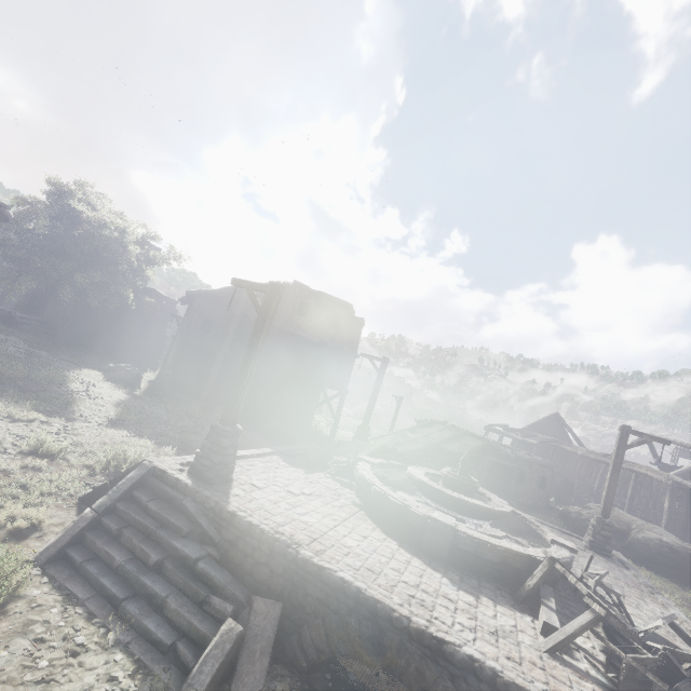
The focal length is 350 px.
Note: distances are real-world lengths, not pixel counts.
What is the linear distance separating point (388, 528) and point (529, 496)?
2171cm

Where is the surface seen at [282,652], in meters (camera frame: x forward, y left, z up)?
(5.59, 1.02, -4.97)

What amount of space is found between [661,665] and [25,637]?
974 centimetres

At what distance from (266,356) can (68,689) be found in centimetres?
1964

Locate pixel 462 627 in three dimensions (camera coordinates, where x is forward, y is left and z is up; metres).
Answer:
(5.42, -1.84, -4.43)

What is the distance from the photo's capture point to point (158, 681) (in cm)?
462

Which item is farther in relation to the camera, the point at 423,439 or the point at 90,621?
the point at 423,439

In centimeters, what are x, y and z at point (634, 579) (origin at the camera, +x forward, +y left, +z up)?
(1089, -910, -737)

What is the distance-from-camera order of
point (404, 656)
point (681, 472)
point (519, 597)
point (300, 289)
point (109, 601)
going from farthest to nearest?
point (681, 472) → point (300, 289) → point (519, 597) → point (109, 601) → point (404, 656)

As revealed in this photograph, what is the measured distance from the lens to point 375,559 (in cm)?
668

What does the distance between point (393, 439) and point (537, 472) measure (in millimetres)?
10895

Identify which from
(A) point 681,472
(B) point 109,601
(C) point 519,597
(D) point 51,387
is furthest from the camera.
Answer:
(A) point 681,472

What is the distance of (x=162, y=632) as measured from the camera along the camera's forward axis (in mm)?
5152

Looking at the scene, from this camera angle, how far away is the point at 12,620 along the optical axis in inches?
190

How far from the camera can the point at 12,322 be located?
26531 millimetres

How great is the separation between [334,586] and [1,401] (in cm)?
1416

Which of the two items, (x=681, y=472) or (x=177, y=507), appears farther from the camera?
(x=681, y=472)

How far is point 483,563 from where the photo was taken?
754cm

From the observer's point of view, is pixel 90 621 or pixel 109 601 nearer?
pixel 90 621

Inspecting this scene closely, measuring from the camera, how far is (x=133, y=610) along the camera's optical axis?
536 centimetres

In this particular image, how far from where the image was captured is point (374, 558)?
6.70 m

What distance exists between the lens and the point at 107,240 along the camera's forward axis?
71.7 feet

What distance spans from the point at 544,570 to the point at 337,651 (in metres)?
4.36
